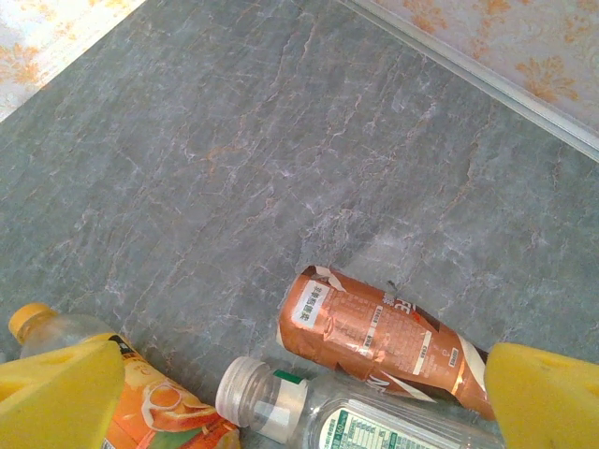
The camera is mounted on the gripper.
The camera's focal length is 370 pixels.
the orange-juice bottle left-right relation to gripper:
left
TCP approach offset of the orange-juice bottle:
3.1 inches
